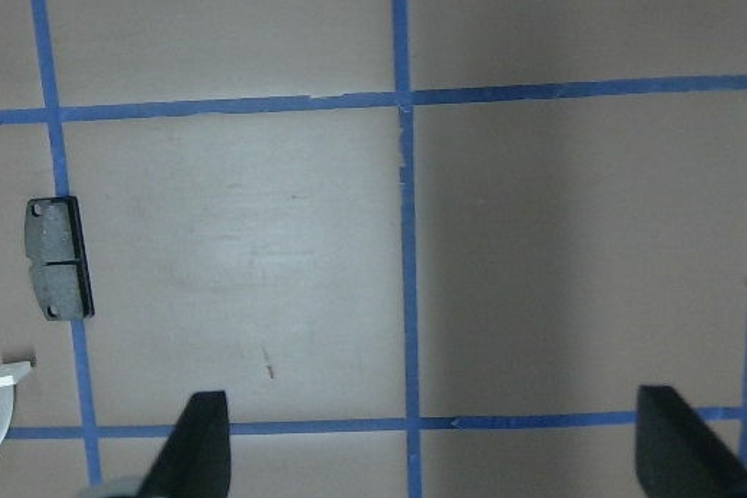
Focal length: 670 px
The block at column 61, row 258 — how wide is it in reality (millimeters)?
40
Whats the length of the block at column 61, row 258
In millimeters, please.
88
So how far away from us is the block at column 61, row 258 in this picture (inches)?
18.2
